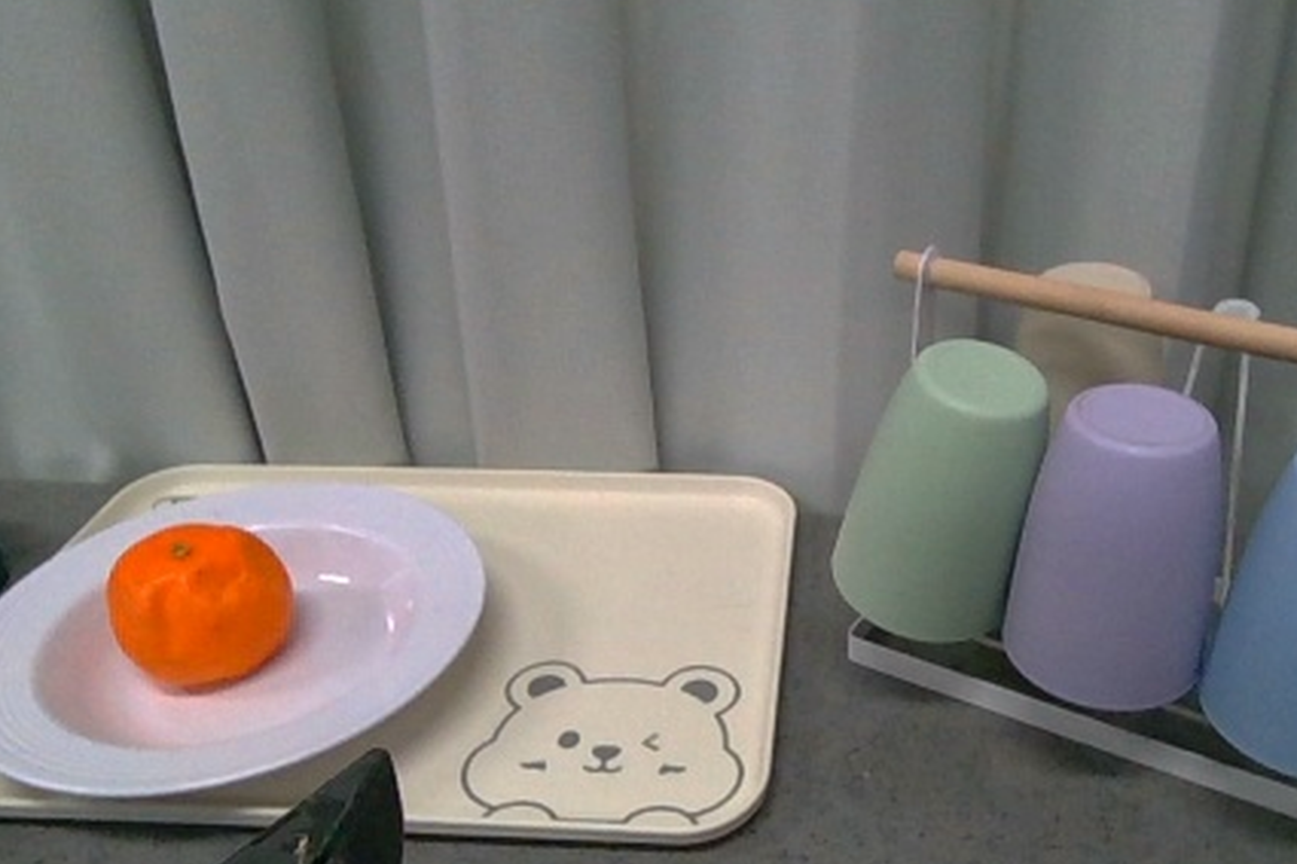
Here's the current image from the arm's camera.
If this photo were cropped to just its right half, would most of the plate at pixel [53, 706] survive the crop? no
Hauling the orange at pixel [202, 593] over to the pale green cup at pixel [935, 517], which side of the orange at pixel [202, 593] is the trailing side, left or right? left
